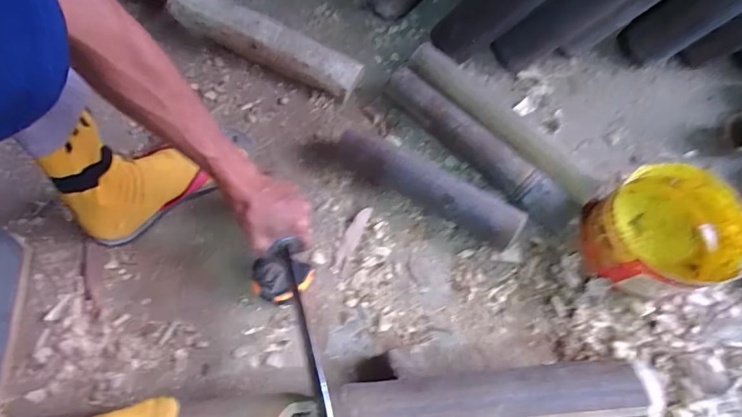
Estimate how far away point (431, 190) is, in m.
0.566
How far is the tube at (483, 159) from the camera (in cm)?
60.8
